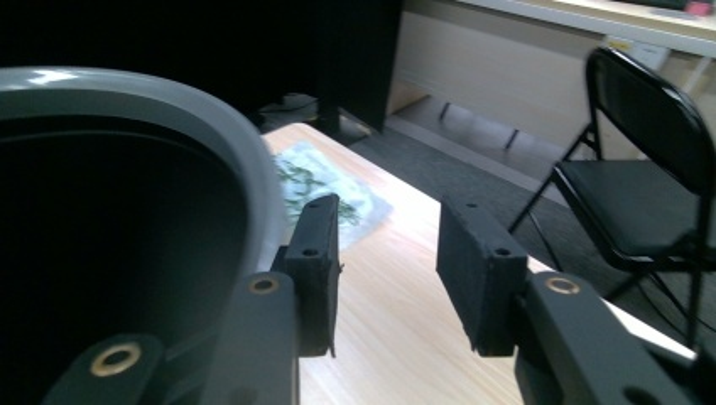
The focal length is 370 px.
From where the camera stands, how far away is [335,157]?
64.6 cm

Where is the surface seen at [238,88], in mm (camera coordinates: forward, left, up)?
(1667, 538, 513)

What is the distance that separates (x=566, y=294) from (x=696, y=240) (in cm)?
92.8

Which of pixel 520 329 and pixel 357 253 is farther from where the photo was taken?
pixel 357 253

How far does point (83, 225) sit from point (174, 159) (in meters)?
0.067

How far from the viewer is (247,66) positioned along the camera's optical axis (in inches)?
64.32

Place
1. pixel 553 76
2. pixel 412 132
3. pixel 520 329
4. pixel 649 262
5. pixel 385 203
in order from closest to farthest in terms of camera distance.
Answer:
pixel 520 329, pixel 385 203, pixel 649 262, pixel 553 76, pixel 412 132

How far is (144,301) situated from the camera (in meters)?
0.215

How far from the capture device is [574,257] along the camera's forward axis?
1367mm

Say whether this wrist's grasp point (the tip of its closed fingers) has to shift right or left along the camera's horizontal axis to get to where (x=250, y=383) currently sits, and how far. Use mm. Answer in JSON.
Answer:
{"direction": "left", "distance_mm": 22}

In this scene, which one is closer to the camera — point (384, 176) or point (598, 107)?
point (384, 176)

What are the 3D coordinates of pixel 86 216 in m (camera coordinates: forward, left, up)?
(0.204, 0.151, -0.009)

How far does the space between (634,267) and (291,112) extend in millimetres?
1663

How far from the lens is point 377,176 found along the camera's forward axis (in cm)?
61.0

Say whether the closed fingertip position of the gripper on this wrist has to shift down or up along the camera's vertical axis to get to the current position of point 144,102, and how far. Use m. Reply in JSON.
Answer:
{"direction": "up", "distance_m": 0.057}

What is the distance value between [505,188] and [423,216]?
1.256m

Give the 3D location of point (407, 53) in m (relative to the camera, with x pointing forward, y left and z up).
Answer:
(1.775, -0.246, 0.718)

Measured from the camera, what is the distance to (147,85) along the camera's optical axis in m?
0.189

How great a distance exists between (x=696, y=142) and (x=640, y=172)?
1.549 feet

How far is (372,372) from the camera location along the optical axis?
366mm

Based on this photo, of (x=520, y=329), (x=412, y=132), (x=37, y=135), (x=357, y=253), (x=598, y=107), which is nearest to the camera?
(x=520, y=329)

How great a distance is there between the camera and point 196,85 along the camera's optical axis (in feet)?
4.944

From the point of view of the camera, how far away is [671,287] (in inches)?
48.09

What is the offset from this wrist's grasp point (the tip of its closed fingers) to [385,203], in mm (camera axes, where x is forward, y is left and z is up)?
(447, -35, 3)

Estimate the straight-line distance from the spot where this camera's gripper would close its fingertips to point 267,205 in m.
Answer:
0.057

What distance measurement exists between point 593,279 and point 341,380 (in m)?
1.268

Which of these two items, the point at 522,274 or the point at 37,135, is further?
the point at 37,135
